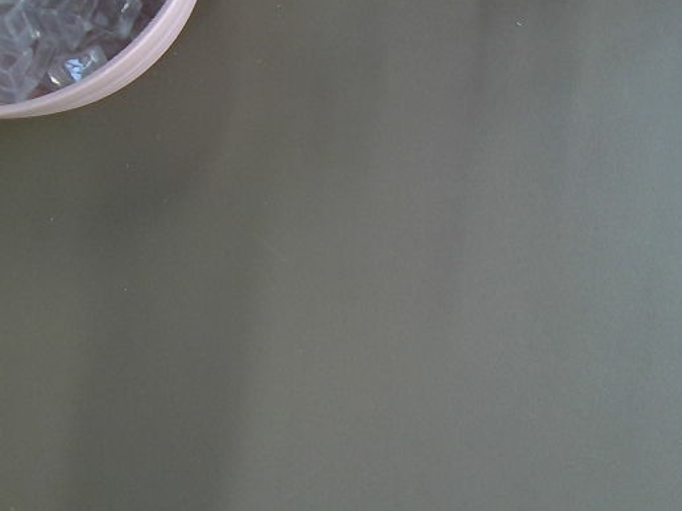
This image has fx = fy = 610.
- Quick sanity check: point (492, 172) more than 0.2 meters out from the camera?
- Yes
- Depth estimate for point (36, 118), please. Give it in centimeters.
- Approximately 34.1 centimeters
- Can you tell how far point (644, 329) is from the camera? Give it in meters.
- Approximately 0.342 meters
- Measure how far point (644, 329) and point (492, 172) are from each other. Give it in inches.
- Approximately 4.8 inches
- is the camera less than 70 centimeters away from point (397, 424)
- Yes
